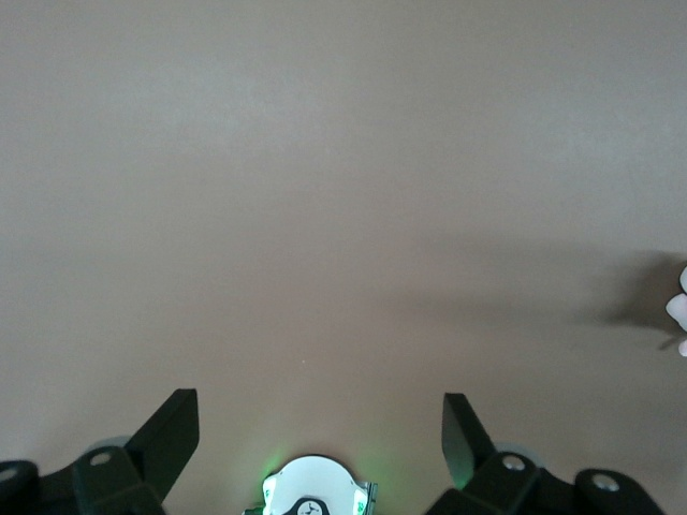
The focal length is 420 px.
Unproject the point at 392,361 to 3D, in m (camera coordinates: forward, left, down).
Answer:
(0.657, -0.072, 0.156)

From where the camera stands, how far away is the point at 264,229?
24.58 inches

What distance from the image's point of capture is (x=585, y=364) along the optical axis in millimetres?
644

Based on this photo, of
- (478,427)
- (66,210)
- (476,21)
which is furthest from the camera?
(66,210)

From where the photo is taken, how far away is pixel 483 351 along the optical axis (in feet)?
2.12

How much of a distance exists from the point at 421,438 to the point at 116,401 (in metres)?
0.52

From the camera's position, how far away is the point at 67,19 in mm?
581

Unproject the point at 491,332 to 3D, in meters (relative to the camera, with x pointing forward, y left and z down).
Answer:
(0.640, -0.223, 0.108)

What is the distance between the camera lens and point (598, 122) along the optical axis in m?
0.57

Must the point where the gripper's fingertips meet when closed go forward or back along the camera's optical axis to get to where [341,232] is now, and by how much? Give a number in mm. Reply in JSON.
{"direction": "forward", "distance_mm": 455}

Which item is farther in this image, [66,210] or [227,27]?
[66,210]

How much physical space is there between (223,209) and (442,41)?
38.8cm

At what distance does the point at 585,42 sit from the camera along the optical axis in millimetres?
548

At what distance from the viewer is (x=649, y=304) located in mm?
619

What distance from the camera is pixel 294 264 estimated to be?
63.3cm

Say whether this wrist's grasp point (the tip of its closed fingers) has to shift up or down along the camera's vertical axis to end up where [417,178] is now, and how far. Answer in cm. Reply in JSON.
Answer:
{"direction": "up", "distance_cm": 18.2}

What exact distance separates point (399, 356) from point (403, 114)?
363 mm

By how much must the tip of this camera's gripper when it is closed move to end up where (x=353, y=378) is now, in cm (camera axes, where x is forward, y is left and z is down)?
(50.4, -2.1, 12.4)

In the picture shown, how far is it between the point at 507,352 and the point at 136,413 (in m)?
0.62

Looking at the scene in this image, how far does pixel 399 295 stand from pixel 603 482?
53.9cm

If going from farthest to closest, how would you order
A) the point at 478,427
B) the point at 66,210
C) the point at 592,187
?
the point at 66,210
the point at 592,187
the point at 478,427

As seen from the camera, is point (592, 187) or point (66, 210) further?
point (66, 210)

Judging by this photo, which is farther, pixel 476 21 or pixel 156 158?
pixel 156 158

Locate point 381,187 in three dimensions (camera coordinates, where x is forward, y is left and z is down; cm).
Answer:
(60.3, -5.0, -10.8)

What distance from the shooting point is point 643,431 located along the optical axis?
0.66m

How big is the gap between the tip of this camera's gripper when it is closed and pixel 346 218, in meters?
0.47

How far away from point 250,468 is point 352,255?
0.42m
